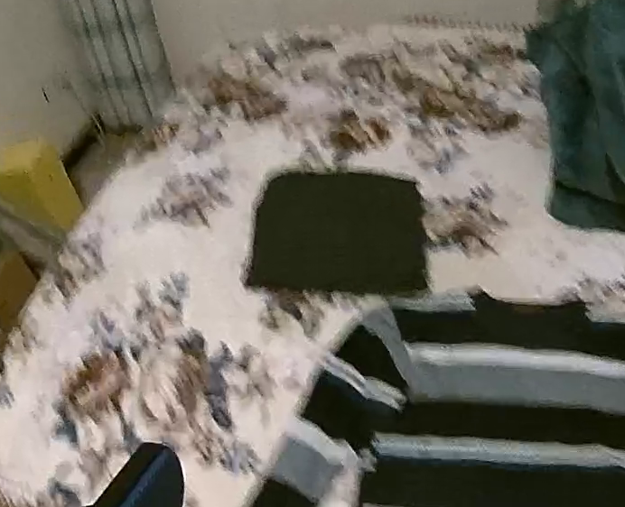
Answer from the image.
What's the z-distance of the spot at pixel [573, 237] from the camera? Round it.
About 97 cm from the camera.

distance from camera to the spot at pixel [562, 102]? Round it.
Looks like 102 cm.

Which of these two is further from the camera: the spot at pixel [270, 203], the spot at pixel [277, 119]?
The spot at pixel [277, 119] sits farther back.

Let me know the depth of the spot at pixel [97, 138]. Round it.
The depth is 243 cm.

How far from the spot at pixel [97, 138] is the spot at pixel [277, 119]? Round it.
roughly 141 cm

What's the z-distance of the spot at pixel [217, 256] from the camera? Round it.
I'd estimate 108 cm.

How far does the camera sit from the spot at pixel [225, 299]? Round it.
100 cm from the camera.

